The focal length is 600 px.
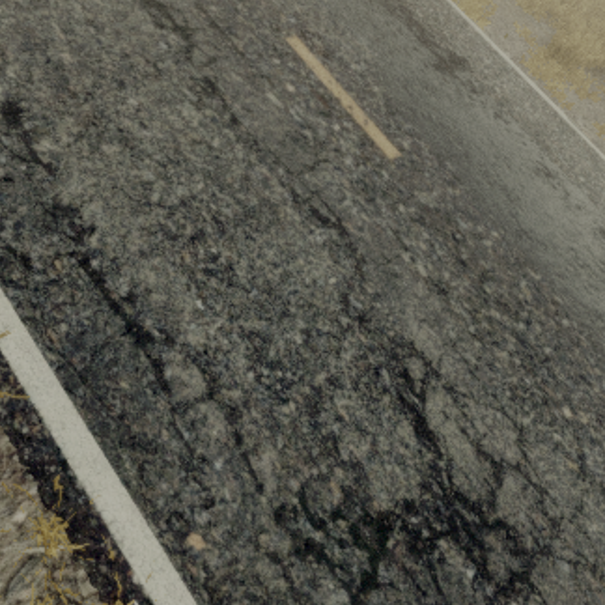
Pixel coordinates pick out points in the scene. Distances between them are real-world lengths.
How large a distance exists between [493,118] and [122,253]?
190 inches

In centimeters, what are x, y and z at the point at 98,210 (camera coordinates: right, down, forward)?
(-130, -58, 357)

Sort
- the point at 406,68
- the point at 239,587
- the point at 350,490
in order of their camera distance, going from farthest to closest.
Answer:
the point at 406,68, the point at 350,490, the point at 239,587

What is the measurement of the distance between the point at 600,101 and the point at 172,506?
8762mm

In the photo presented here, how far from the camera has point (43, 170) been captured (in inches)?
137

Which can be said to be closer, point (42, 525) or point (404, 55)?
point (42, 525)

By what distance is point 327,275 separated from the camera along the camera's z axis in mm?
4298

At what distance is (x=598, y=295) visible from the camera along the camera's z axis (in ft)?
19.6

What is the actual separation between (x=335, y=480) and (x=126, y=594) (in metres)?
1.31

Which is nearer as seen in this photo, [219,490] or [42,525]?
[42,525]

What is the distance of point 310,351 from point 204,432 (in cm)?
93

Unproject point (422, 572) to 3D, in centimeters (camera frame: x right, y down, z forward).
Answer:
(62, 147, 369)

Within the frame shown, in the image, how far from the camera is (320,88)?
17.3 feet

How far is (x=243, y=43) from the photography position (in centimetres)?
503

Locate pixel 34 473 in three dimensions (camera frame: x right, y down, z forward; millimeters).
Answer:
(-1337, 840, 2889)

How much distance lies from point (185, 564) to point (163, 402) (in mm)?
794

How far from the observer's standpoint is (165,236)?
374 centimetres

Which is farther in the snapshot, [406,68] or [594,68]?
[594,68]

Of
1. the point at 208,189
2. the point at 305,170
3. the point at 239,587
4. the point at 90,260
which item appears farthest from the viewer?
the point at 305,170

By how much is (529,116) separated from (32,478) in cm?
664

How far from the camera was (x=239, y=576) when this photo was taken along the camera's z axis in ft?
10.3

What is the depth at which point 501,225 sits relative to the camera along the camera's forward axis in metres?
5.72

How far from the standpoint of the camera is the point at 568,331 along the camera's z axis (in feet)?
17.8
